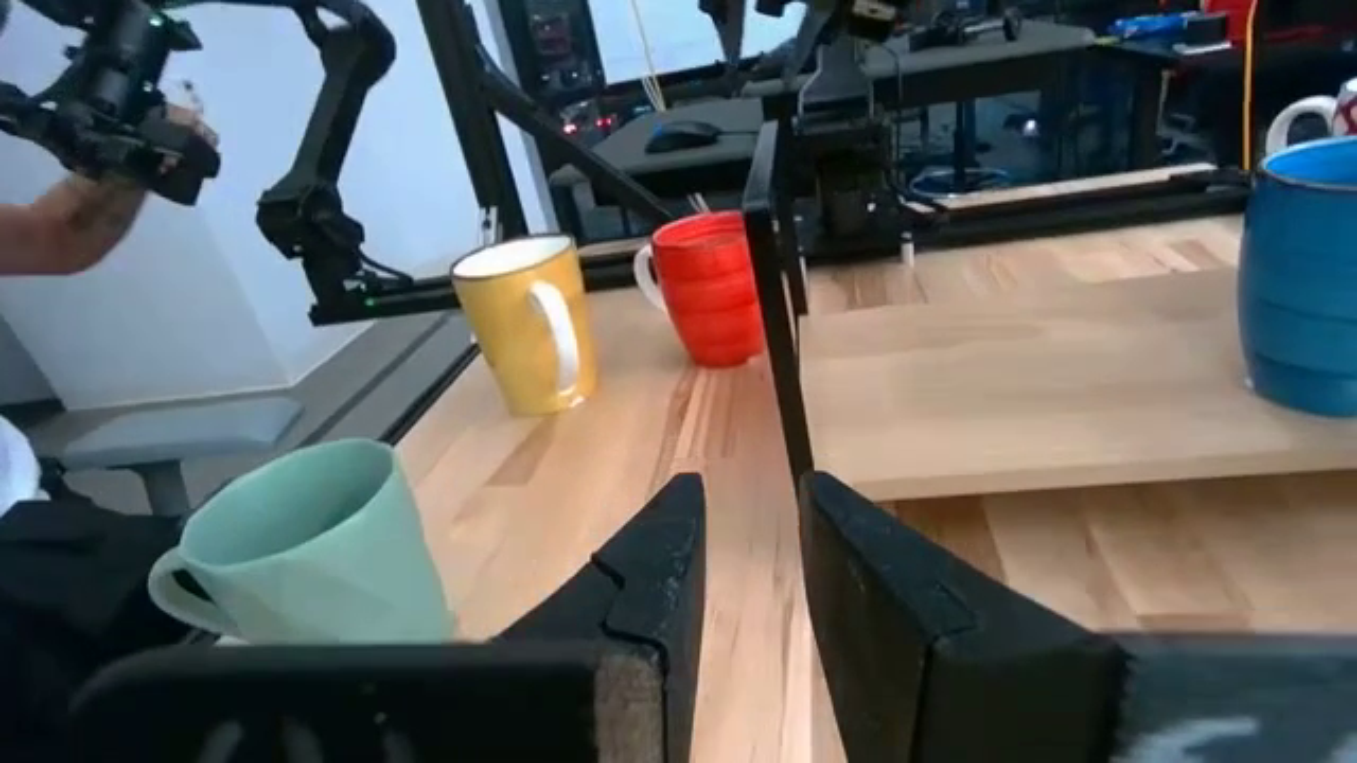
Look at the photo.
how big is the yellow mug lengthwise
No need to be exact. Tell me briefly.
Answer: The maximum extent of the yellow mug is roughly 13cm.
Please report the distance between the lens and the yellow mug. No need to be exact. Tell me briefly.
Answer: The z-distance from the camera to the yellow mug is 46cm.
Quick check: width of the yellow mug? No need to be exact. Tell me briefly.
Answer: A grasp on the yellow mug requires a jaw opening of about 8cm.
